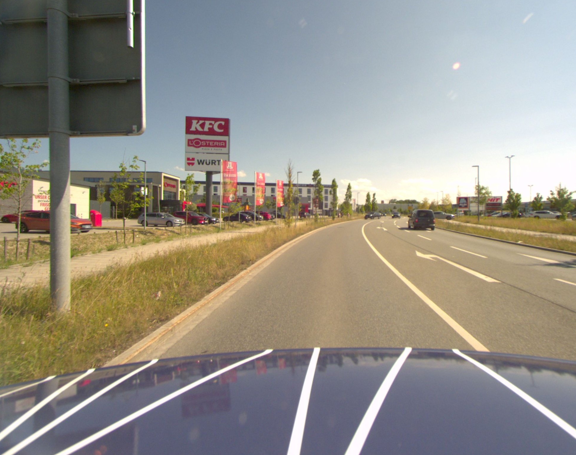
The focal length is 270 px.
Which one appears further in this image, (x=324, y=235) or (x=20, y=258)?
(x=324, y=235)

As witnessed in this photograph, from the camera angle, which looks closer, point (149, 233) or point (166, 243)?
point (166, 243)

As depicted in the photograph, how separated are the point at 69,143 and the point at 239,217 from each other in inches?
1437

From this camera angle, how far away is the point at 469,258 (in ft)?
29.3

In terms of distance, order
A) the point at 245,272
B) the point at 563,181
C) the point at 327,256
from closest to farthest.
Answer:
the point at 245,272, the point at 327,256, the point at 563,181

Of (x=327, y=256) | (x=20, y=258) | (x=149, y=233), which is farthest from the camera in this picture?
(x=149, y=233)

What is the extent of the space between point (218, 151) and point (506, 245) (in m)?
49.8

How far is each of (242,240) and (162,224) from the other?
60.8ft

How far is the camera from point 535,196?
205ft

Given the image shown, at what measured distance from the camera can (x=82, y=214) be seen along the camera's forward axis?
43232mm

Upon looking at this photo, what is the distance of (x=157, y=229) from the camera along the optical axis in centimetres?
2597

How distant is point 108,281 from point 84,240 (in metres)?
14.3

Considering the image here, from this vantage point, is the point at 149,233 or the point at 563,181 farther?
the point at 563,181

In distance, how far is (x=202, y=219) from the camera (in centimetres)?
3319

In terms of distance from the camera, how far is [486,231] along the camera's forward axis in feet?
64.2

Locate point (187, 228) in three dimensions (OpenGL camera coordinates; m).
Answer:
(-10.04, -0.05, -29.07)

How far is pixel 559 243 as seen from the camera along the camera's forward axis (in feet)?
37.4

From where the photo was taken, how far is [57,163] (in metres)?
4.30

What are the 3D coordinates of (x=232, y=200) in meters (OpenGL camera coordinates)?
(-5.16, 2.65, -26.59)

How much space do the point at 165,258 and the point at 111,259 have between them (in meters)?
2.23

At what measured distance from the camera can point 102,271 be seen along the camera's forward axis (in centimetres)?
795

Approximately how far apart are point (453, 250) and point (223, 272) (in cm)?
948

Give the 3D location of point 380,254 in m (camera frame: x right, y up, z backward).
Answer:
(3.57, -1.02, -10.04)
